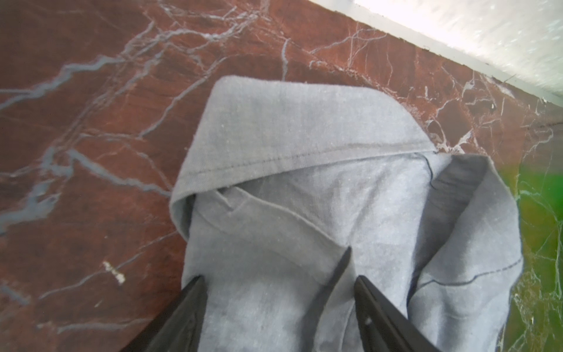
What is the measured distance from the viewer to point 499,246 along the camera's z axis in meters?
0.121

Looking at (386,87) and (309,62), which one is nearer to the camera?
(309,62)

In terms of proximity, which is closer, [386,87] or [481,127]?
[386,87]

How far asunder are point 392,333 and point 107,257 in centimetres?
11.6

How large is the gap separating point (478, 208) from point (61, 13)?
0.799 ft

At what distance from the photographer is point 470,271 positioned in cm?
11.9

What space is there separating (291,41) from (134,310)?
0.531 ft

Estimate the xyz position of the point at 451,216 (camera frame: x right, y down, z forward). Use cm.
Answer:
(11.9, 2.7, 13.7)

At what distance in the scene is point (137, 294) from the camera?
91mm

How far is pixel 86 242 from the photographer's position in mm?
86

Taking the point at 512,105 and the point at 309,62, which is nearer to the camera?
the point at 309,62

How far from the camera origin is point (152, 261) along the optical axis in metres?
0.094

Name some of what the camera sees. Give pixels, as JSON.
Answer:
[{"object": "grey cloth", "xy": [289, 198]}]

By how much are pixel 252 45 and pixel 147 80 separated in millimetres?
61

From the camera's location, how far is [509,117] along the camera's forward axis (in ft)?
0.718

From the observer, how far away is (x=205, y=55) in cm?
10.9

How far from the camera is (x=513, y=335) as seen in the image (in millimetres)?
193

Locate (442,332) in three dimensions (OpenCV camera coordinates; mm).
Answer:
(103, 93, 124)
